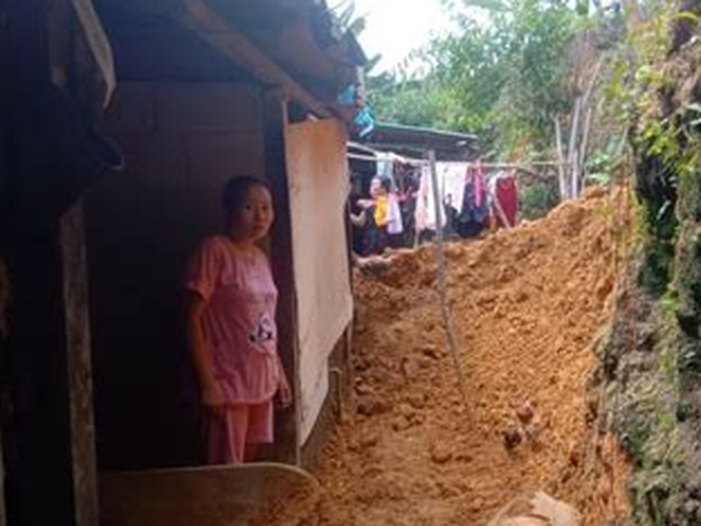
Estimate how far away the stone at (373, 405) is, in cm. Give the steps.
Endpoints: (355, 405), (390, 405)
Physical size ≈ 29.4 cm
Apparent size = 390 − 355 = 35 px
Focal length ≈ 890 px
Distance from the camera = focal length × physical size / apparent size = 890 × 29.4 / 35 = 747.6 cm
